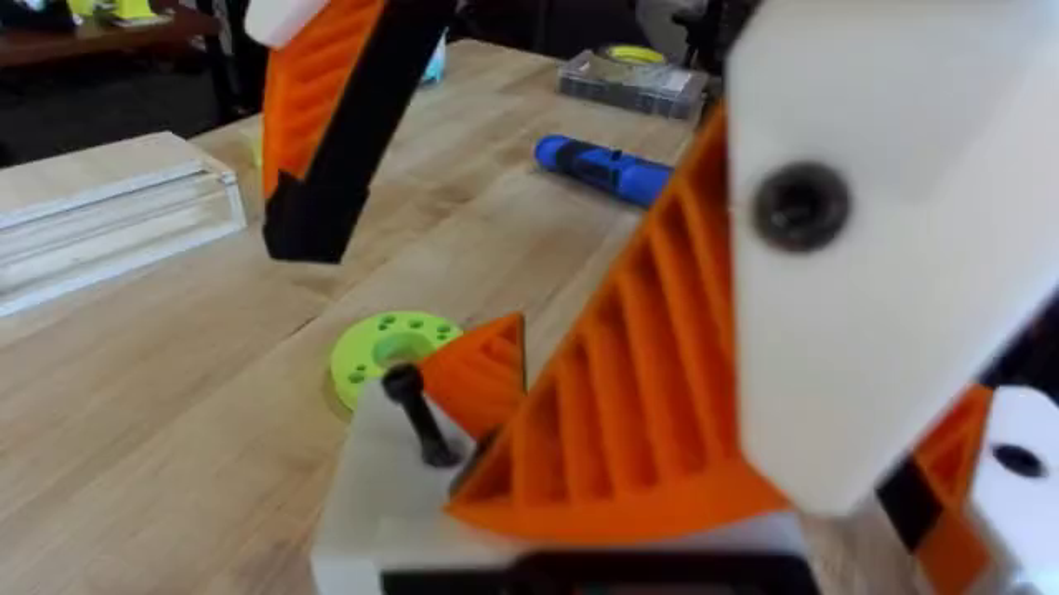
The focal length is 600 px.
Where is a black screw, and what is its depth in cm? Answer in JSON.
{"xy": [414, 412], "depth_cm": 13.0}
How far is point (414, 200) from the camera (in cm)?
57.6
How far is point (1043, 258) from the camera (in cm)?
6.5
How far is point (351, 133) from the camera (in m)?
0.17
